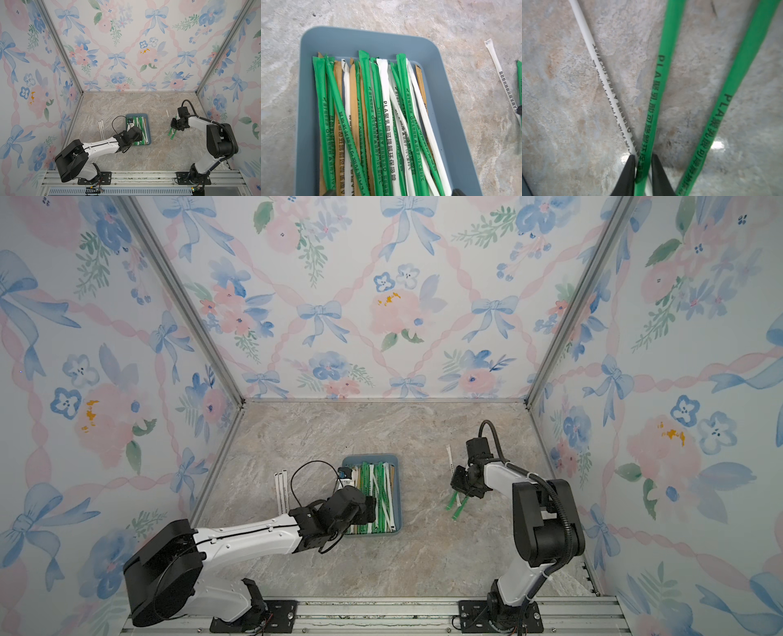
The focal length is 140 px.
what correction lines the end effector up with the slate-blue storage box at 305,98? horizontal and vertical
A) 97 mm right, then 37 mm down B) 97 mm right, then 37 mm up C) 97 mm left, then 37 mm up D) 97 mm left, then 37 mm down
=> C
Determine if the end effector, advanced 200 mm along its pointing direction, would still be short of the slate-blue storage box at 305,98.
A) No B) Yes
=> A
